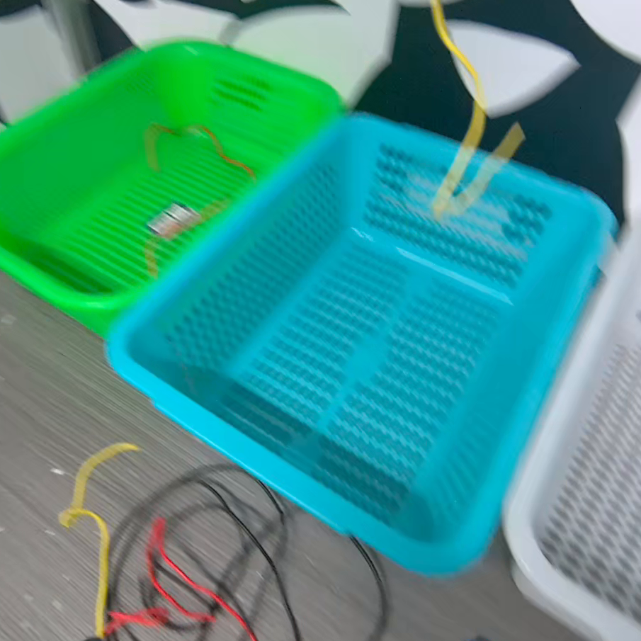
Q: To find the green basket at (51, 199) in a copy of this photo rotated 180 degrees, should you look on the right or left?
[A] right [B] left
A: A
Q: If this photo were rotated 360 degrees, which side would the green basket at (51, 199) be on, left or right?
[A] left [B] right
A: A
